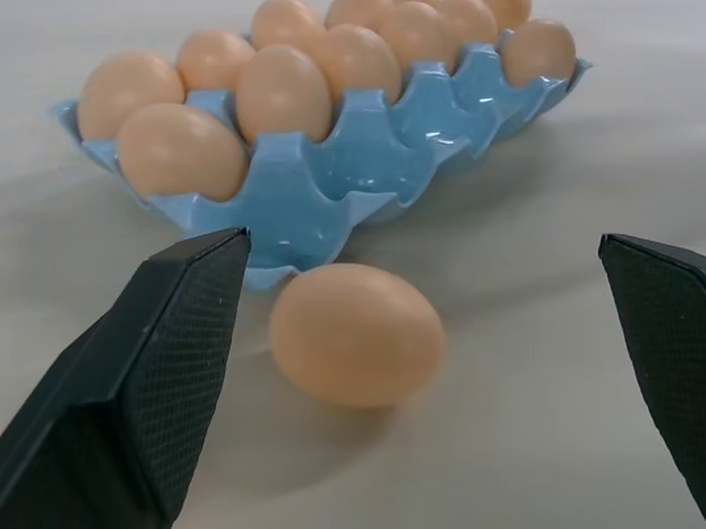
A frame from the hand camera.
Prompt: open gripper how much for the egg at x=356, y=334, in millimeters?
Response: 46

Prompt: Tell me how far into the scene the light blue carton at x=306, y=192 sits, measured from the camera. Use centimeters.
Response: 18.0

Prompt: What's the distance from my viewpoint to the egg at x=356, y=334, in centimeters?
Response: 13.0

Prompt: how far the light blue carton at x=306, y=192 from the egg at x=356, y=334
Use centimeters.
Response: 6.6

